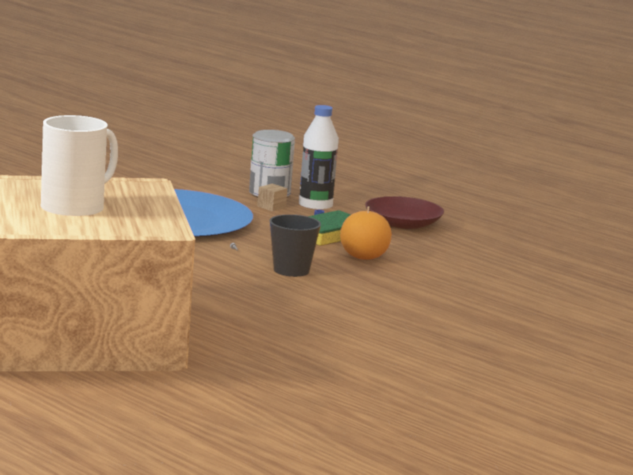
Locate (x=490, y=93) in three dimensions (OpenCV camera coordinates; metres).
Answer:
(0.405, -0.337, 3.951)

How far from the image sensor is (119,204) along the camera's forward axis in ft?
7.435

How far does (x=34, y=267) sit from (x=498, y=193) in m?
1.232

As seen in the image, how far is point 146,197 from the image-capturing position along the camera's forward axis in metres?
2.308

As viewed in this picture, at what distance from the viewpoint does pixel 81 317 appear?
2143 millimetres

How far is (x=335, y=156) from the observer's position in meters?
2.930

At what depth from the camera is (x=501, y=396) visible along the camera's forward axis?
2.196 metres

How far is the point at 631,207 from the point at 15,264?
54.49 inches

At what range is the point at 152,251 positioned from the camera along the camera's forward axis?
2.134 metres

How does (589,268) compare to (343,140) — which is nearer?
(589,268)

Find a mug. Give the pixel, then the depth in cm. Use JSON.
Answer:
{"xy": [76, 165], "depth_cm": 218.2}

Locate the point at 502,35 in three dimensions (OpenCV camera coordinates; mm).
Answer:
(515, -559, 4679)

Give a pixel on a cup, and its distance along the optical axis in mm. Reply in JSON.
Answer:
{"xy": [293, 243], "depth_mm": 2558}

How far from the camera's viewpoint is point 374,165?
3.244 m

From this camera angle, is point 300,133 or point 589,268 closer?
point 589,268

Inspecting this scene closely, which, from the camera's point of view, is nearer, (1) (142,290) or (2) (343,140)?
(1) (142,290)

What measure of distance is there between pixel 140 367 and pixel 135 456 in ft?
0.841

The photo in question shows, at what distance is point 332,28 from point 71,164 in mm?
2471

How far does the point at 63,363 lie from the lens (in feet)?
7.078
